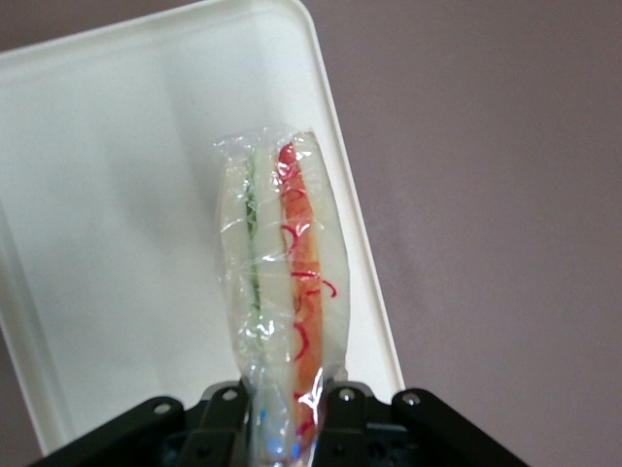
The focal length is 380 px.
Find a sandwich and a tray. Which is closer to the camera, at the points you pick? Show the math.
Sandwich: at (279, 282), depth ≈ 13.4 cm
Tray: at (117, 195), depth ≈ 27.0 cm
Comparison: 13.4 < 27.0
Closer to the camera: sandwich
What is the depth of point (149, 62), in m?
0.264
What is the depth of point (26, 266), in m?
0.272
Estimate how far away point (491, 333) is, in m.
0.285
